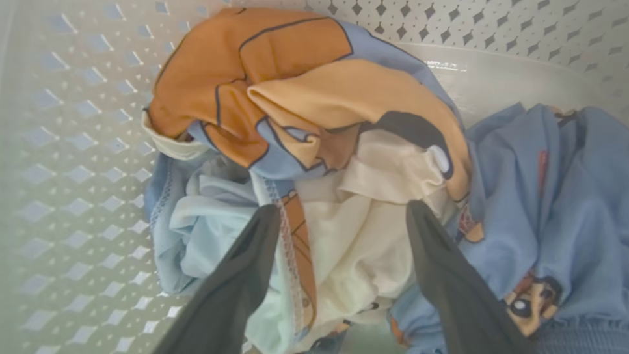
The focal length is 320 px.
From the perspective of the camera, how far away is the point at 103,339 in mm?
154

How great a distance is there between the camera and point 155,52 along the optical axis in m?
0.136

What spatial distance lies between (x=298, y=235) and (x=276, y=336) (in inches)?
1.51

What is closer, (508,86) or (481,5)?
(481,5)

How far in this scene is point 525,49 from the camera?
0.430 ft

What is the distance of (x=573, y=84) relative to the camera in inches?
5.26

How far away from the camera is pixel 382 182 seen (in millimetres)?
123

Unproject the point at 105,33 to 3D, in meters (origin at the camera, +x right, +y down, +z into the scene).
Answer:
(-0.075, -0.052, 0.119)

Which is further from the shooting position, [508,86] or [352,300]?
[508,86]

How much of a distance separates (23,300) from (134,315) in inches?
2.10

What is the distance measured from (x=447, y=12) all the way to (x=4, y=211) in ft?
0.574

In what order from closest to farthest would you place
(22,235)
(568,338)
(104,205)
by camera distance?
(568,338) < (22,235) < (104,205)

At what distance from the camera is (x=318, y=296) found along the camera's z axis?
0.123 m

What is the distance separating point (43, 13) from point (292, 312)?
0.409ft

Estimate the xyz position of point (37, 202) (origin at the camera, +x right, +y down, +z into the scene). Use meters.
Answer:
(-0.099, 0.009, 0.124)

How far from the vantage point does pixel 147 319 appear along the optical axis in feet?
0.571

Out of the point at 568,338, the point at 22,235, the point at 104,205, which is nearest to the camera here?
the point at 568,338

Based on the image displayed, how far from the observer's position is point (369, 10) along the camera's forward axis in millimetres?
126

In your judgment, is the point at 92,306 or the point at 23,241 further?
the point at 92,306

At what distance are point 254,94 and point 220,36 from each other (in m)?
0.030

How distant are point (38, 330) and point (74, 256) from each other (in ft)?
0.092

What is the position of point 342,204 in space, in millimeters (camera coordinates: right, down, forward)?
(11, 10, 124)

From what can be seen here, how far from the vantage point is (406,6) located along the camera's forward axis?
0.122 m
